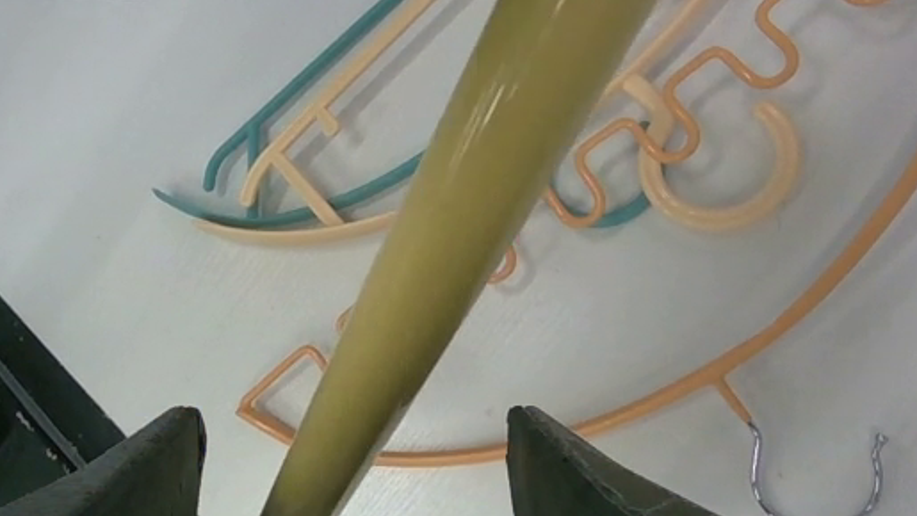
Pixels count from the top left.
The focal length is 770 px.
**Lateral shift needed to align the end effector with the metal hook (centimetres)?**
right: 21.6 cm

